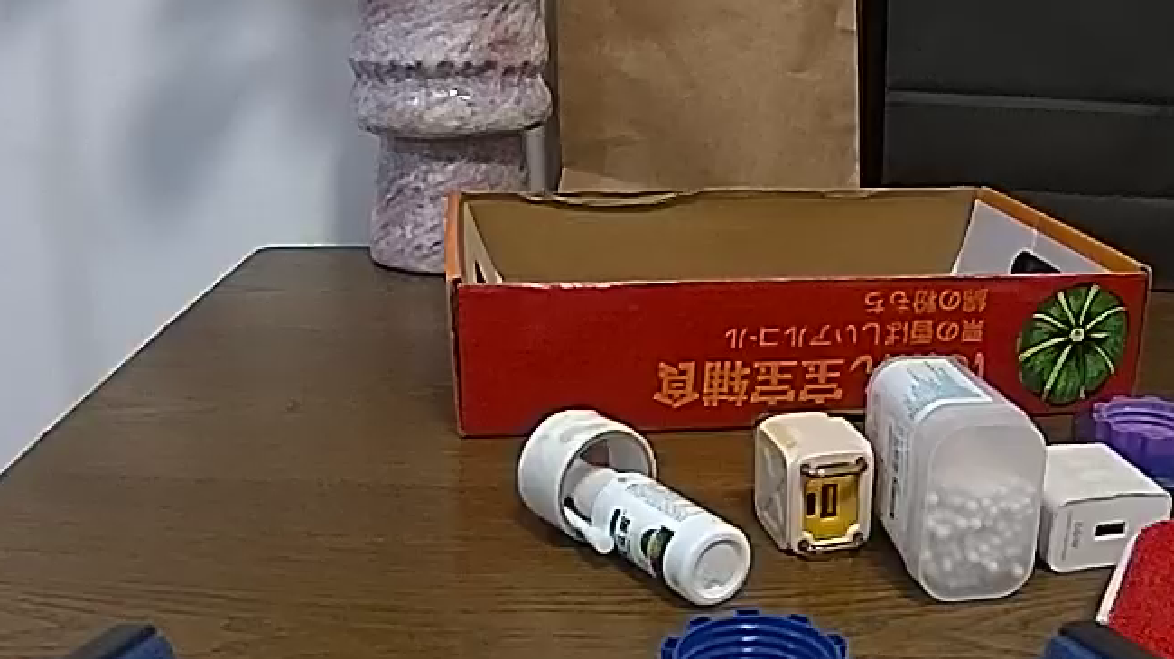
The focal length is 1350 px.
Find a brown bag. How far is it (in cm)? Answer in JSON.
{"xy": [705, 29], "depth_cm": 88.7}
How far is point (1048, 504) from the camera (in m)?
0.46
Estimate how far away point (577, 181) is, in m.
0.93
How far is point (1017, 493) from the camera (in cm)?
43.4
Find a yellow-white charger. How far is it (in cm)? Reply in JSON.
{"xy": [813, 484], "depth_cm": 47.1}
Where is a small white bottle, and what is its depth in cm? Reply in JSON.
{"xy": [629, 508], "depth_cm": 45.9}
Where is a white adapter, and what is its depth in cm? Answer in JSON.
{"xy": [1102, 508], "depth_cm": 45.7}
